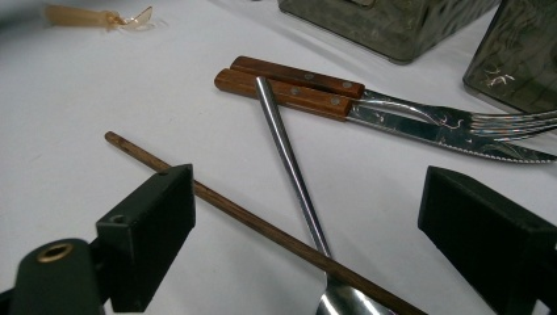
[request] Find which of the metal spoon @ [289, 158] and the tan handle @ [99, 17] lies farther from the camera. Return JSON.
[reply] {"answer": "tan handle"}
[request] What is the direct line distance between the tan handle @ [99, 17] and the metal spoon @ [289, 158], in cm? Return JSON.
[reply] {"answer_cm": 27.2}
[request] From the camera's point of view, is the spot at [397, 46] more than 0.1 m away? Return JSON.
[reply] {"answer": true}
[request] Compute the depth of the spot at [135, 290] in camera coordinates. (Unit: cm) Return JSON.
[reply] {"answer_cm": 6.2}
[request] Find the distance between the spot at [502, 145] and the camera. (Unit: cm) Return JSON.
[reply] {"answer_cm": 15.0}
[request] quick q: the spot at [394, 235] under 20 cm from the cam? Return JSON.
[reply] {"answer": true}
